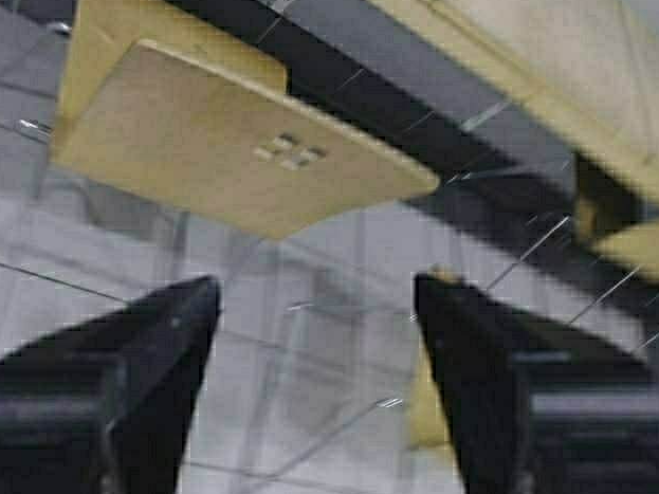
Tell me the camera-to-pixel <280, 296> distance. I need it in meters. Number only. 1.60
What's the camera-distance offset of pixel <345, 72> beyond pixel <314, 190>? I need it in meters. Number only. 0.92
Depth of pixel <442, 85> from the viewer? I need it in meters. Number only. 1.86
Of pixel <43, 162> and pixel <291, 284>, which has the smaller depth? pixel <43, 162>
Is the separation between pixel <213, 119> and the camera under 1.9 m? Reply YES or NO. YES.
